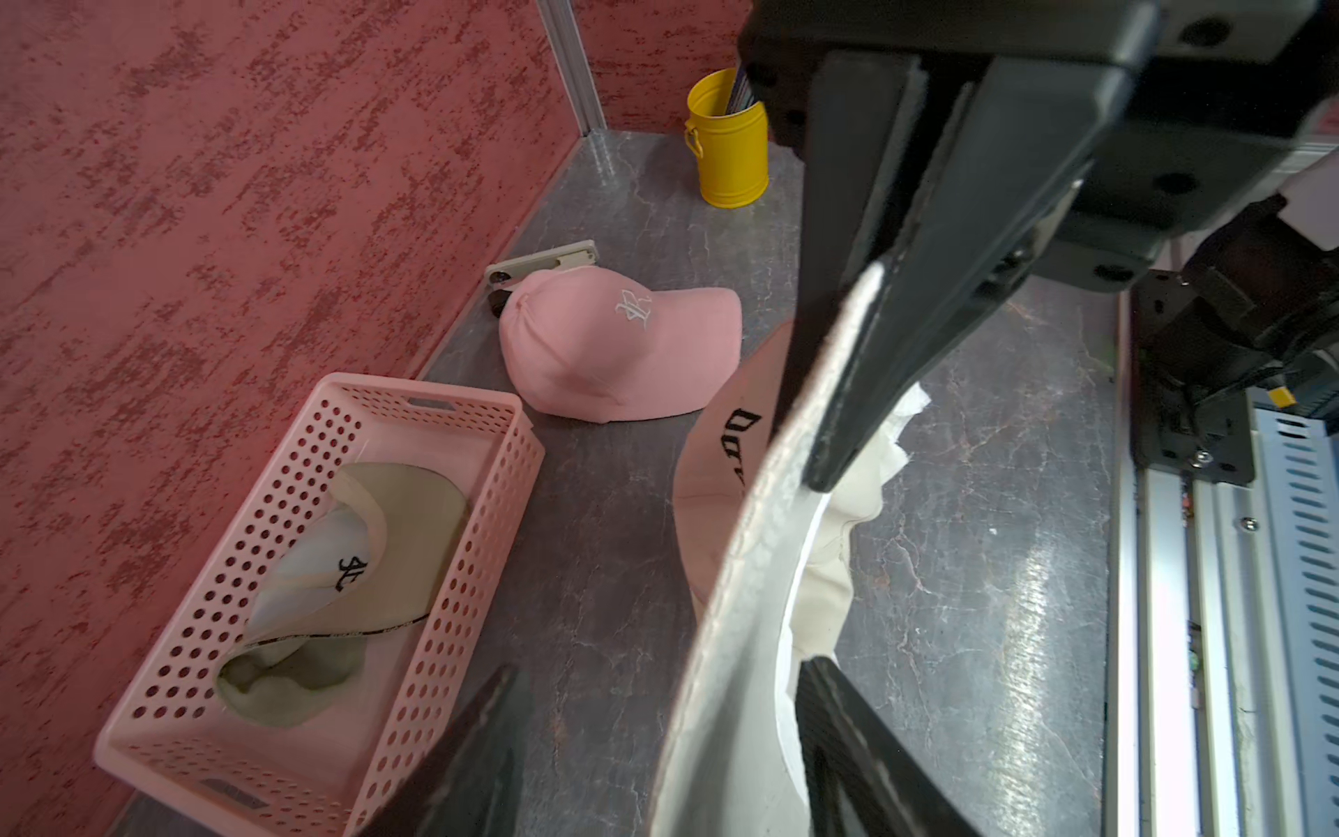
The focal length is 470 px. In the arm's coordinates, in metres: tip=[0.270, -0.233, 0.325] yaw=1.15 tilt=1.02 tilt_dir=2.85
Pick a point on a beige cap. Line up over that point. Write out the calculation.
Beige cap: at (412, 552)
Where the gripper would land: (751, 708)
Offset right in the image ≈ -0.305 m
Offset up in the image ≈ 0.120 m
Image right, in the arm's axes = (cos(yaw), sin(yaw)) = (cos(1.15), sin(1.15)) = (0.408, 0.913)
Image up, in the arm's axes = (-sin(yaw), cos(yaw)) = (-0.913, 0.408)
Move = offset right · image right + offset up · image up = -0.305 · (0.408, 0.913) + 0.120 · (-0.913, 0.408) = (-0.234, -0.230) m
Goal = tip + move = (0.270, -0.233) + (-0.234, -0.230) = (0.036, -0.463) m
Distance to move = √((-0.234)² + (-0.230)²) = 0.328 m
Lined up to begin with (within 0.02 m)? 0.328 ≥ 0.02, so no
